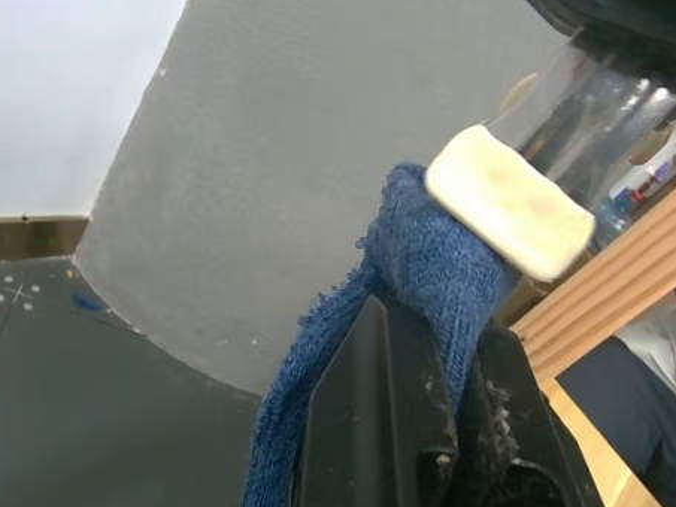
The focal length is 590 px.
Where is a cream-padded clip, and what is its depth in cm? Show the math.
Pixel: (520, 212)
Opposite edges: (443, 150), (574, 257)
Apparent size = sqrt((574 - 443)^2 + (257 - 150)^2) = 169 px
Physical size: about 2.1 cm
Depth = focal length * physical size / apparent size = 590 * 2.1 / 169 = 7.3 cm
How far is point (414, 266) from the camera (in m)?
0.077
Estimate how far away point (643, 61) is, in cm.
7.1
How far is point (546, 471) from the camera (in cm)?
6.1
